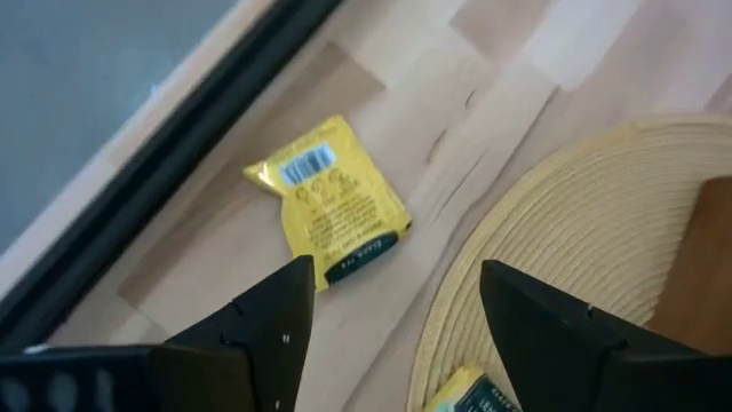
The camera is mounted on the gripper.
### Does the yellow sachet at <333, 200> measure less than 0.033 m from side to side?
No.

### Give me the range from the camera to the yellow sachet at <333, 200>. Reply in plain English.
From where the picture was taken, the yellow sachet at <333, 200> is about 19.1 cm away.

